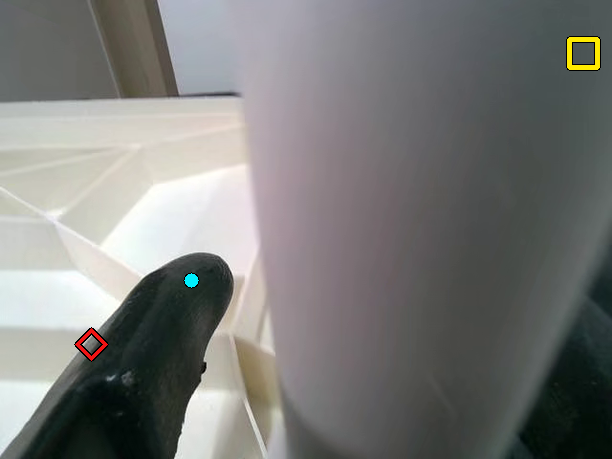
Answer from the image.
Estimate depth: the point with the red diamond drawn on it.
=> Estimated at 6.4 centimetres.
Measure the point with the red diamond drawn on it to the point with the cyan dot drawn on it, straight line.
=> Just about 2.2 centimetres.
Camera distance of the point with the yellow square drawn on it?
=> I'd estimate 7.9 centimetres.
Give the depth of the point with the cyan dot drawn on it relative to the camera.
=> Roughly 8.1 centimetres.
